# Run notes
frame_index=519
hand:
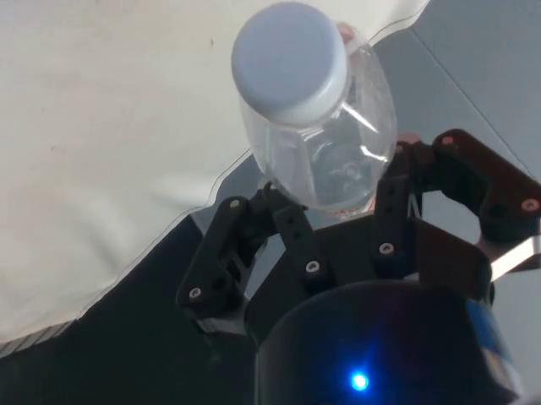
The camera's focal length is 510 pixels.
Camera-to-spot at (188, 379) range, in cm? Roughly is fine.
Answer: around 101 cm
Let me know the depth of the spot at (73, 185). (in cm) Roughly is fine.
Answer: around 52 cm
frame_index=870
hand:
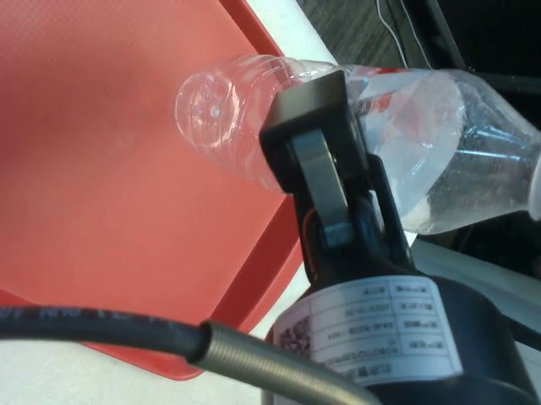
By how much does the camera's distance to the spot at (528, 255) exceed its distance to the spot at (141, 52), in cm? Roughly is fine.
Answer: around 172 cm
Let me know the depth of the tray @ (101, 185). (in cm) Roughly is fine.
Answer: around 34 cm
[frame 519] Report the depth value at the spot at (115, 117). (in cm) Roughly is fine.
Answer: around 45 cm
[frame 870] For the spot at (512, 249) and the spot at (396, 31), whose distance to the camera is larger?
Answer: the spot at (512, 249)
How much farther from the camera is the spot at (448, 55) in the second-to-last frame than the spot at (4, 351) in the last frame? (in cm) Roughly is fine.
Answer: 85 cm
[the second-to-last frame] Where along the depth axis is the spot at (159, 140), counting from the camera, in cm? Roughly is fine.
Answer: around 54 cm
